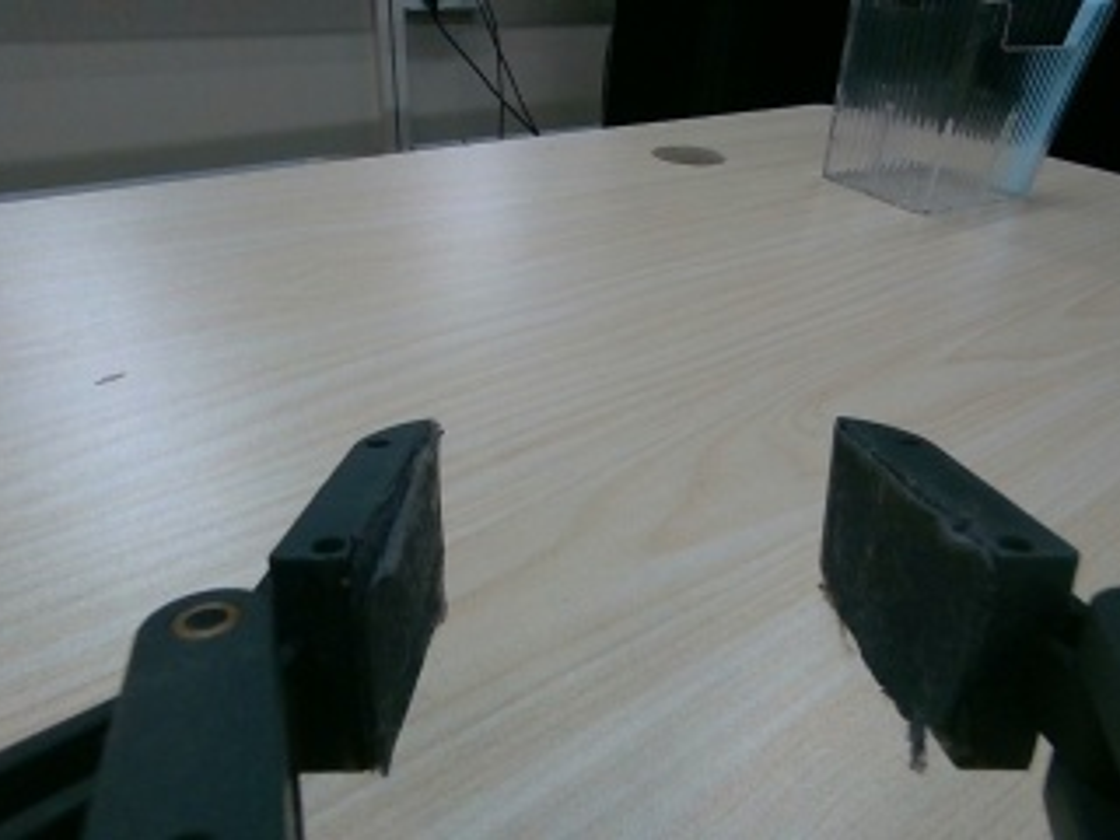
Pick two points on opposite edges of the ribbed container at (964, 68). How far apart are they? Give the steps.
True span ≈ 12.0 cm
Opposite edges: (834, 106), (1062, 106)
Span in the image = 1062 - 834 = 228 px
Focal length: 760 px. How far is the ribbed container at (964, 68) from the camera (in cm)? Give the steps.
Depth = focal length · true span / span in the image = 760 · 12.0 / 228 = 40.0 cm
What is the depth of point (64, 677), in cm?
15.0
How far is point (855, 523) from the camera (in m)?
0.10
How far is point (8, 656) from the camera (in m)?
0.15
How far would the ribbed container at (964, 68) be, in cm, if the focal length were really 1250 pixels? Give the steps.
Depth = focal length · true span / span in the image = 1250 · 12.0 / 228 = 65.8 cm
